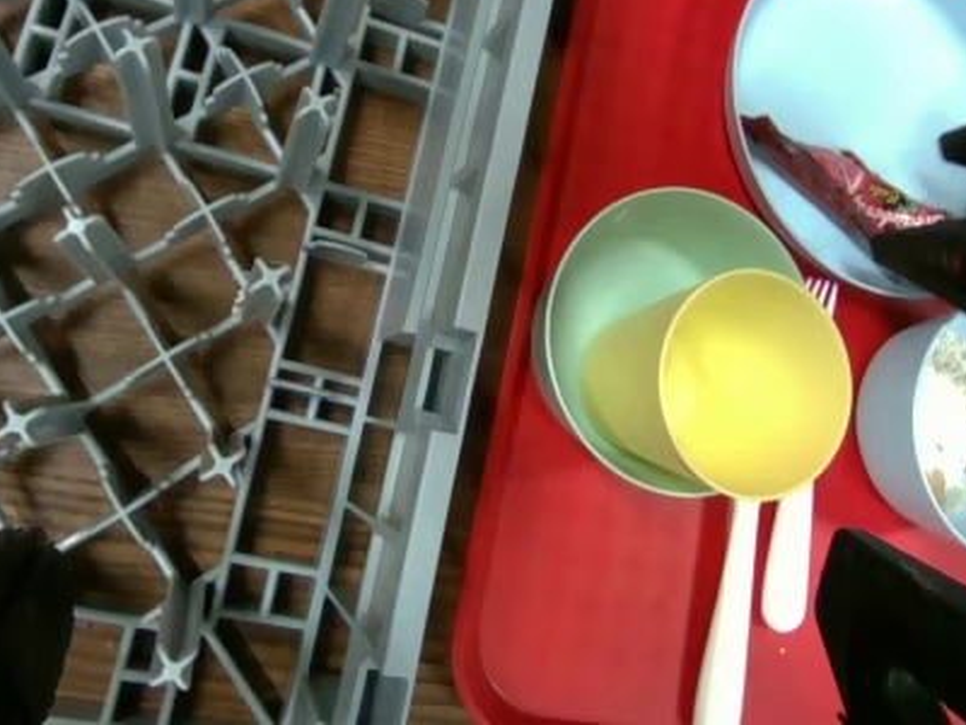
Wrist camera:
In the camera's view, which direction should the gripper travel to reach the thin white utensil located at 786,583, left or right?
Answer:
right
Splitting the image down the middle and listing items per half, on which half's list, left or right, does the thin white utensil located at 786,583 appear?
Answer:
right
